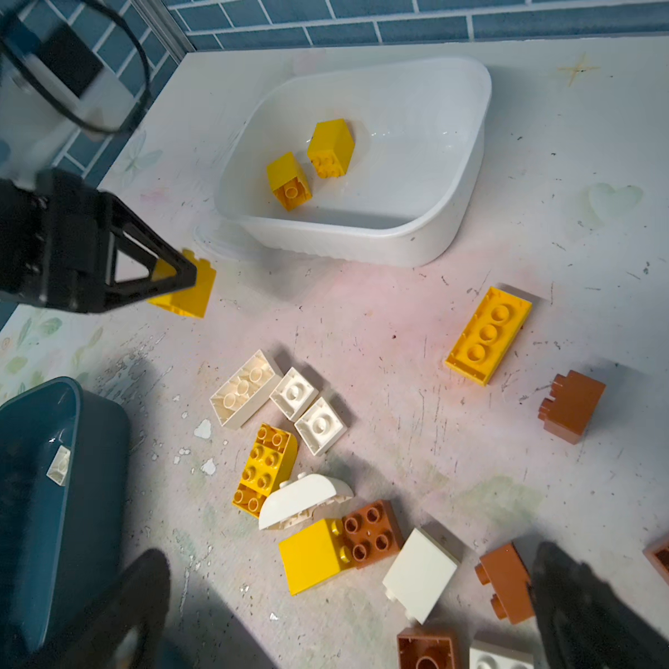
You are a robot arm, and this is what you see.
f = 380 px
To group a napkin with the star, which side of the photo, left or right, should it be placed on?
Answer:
Right.
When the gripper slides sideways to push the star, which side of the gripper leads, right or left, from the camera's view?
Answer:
Right.
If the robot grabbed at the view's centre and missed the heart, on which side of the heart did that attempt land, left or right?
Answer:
Left.
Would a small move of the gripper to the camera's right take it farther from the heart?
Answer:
No.
